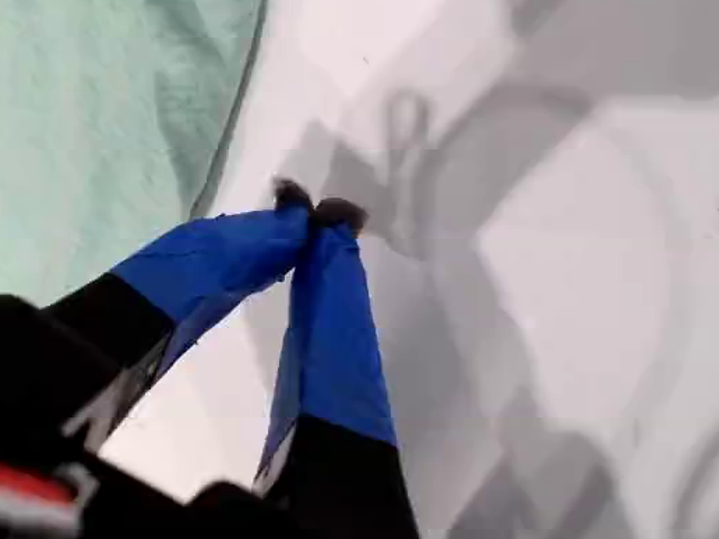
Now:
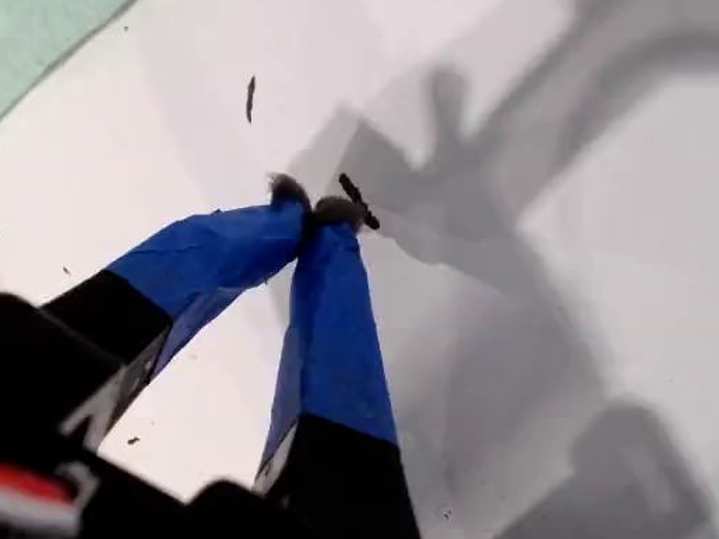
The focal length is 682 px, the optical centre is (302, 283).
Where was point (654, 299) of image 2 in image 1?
[508, 314]
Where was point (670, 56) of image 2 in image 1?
[485, 120]
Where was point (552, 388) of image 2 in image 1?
[445, 404]
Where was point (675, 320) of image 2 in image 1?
[526, 330]
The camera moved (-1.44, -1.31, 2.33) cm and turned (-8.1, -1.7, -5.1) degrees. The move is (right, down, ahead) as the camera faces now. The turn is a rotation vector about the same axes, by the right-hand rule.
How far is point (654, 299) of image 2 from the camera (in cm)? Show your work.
In image 1: (508, 314)
Lens distortion: small
With the camera's turn undone = (508, 314) rotated by (8.1, 1.7, 5.1) degrees = (531, 237)
Parallax in x = 531 - 654 = -123 px
Pixels from centre = 531 - 302 = 229 px
Depth = (focal length · move right - pixels from centre · move ahead) / parallax = (682 · (-1.44) - 229 · 2.33) / (-123) = (-982.08 - 533.57) / (-123) = -1515.65 / (-123) = 12.3 cm
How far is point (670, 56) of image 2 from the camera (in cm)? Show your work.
In image 1: (485, 120)
Lens distortion: small
With the camera's turn undone = (485, 120) rotated by (8.1, 1.7, 5.1) degrees = (534, 31)
Parallax in x = 534 - 670 = -136 px
Pixels from centre = 534 - 302 = 232 px
Depth = (focal length · move right - pixels from centre · move ahead) / parallax = (682 · (-1.44) - 232 · 2.33) / (-136) = (-982.08 - 540.56) / (-136) = -1522.64 / (-136) = 11.2 cm
